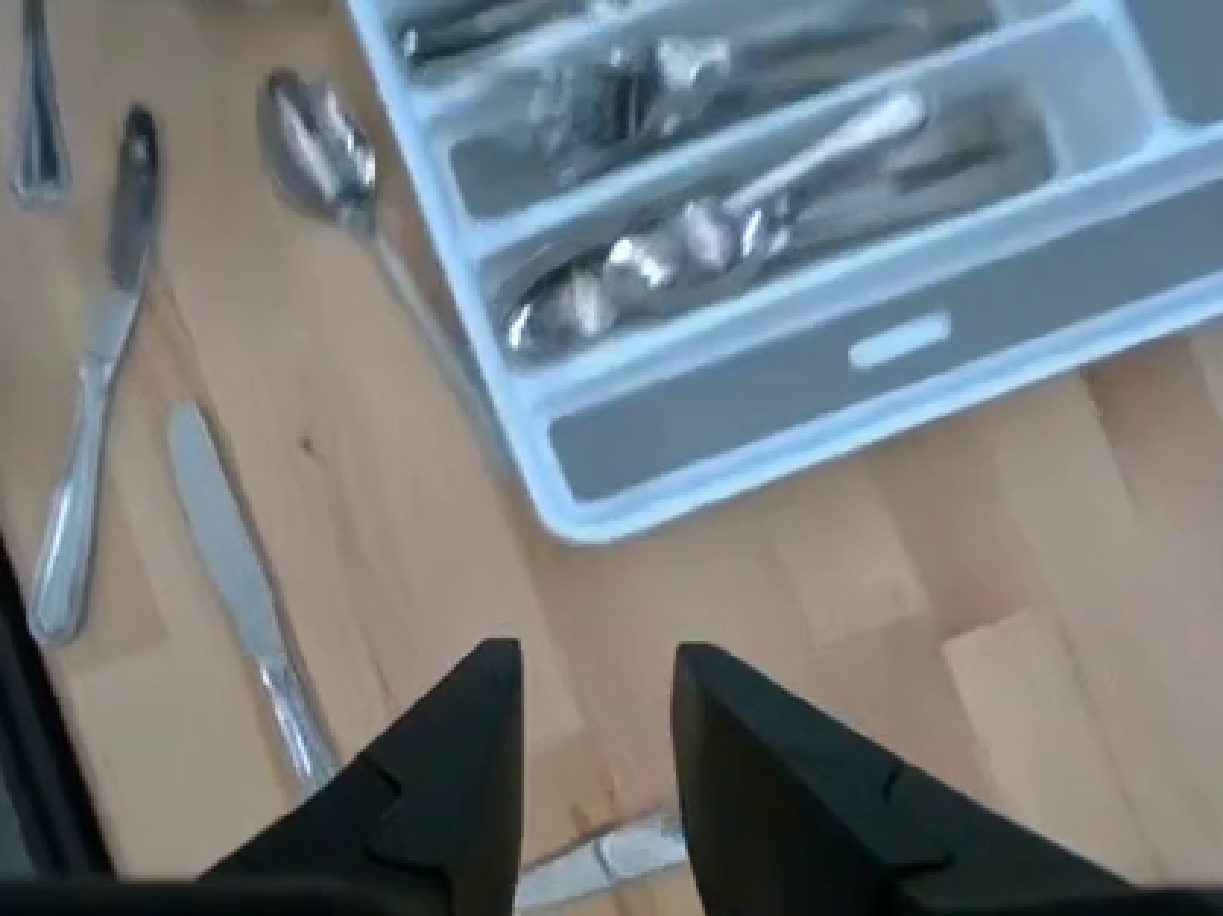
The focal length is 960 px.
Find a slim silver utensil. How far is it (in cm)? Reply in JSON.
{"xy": [62, 575], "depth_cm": 37.0}
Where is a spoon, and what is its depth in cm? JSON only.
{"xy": [317, 144], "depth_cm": 36.7}
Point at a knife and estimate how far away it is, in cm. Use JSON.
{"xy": [217, 525], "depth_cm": 37.1}
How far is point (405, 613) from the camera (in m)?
0.371
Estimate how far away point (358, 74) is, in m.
0.388
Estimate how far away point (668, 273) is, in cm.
36.3
